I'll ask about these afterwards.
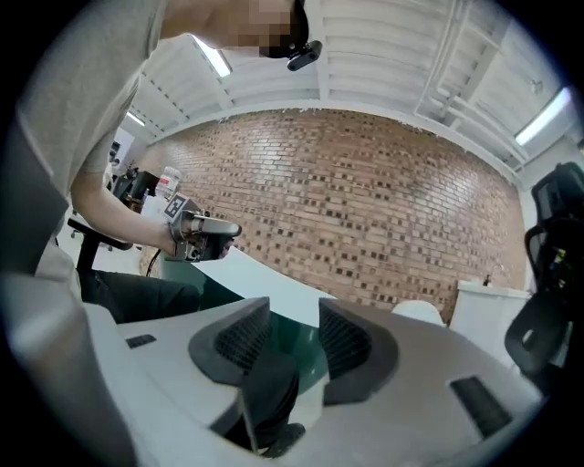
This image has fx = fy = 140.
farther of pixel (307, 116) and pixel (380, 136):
pixel (307, 116)
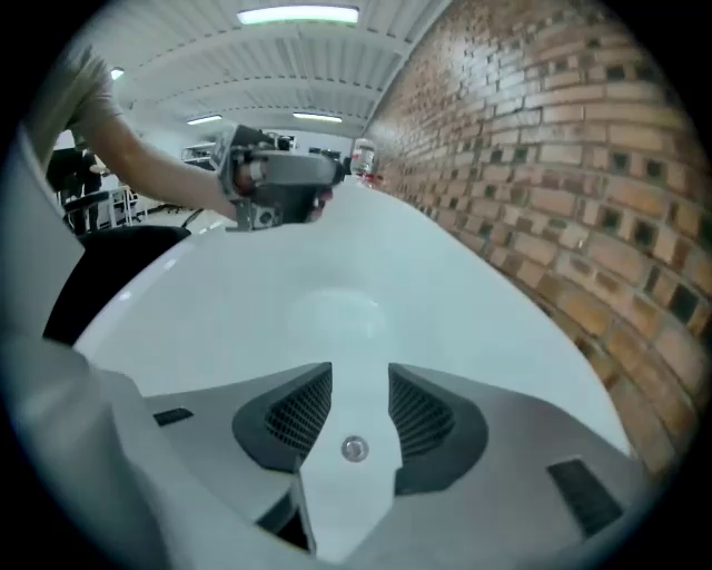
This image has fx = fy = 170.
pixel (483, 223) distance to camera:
42 cm
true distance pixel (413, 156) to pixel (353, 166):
106 cm
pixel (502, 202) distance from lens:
35 cm
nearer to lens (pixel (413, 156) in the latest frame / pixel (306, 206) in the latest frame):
pixel (306, 206) in the latest frame
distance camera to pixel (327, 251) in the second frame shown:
81 cm
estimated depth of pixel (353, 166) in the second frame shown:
172 cm
